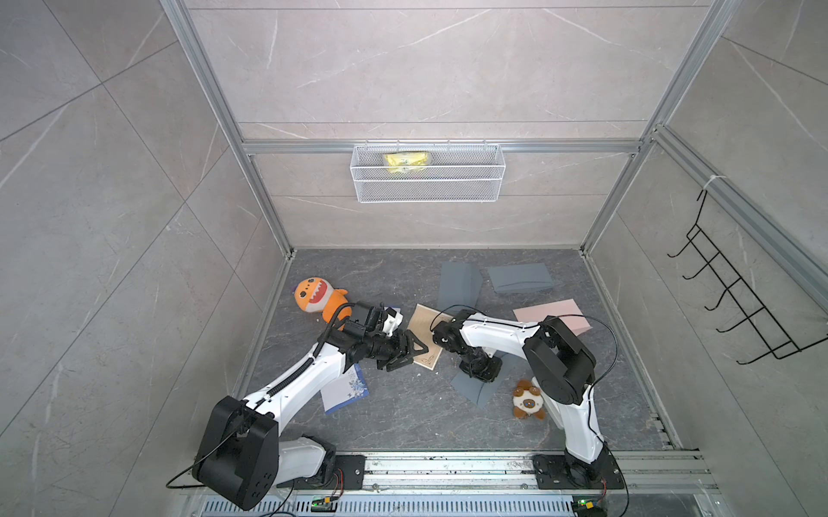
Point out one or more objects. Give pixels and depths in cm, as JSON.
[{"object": "brown white bear plush", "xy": [528, 400], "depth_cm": 82.9}]
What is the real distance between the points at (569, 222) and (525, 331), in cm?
78.3
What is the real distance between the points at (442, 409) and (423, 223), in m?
0.66
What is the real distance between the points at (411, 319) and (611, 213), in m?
0.80
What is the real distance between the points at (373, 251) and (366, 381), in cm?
52.1
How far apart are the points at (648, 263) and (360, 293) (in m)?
0.92
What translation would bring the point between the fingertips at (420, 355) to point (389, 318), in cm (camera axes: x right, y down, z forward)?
-7.8, -9.5, -1.1
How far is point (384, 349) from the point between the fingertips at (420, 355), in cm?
12.5
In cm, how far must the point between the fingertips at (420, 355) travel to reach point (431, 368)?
13.7
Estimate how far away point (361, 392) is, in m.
0.87
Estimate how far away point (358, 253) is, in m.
1.23
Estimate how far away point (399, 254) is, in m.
1.22
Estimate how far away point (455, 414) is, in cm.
84.1
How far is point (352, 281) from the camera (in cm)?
113.6
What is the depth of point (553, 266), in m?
1.18
